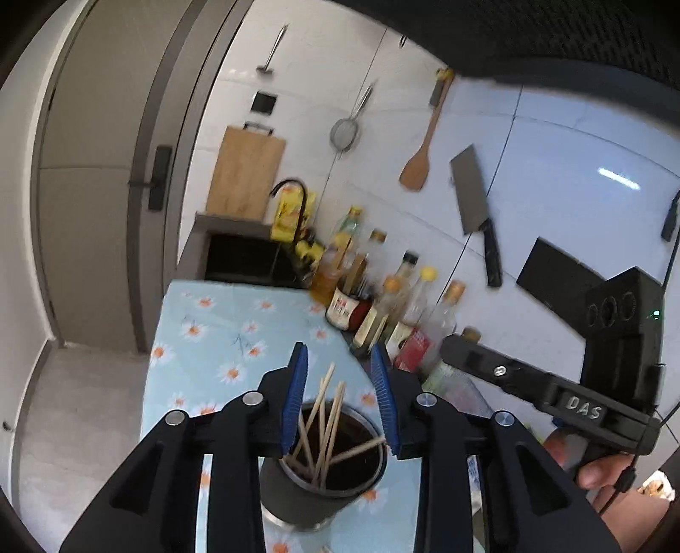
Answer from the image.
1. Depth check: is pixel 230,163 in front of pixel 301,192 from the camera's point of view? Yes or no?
Yes
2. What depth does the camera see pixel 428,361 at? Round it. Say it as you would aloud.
Nineteen inches
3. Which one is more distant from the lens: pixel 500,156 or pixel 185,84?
Pixel 185,84
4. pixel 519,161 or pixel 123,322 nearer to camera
Pixel 519,161
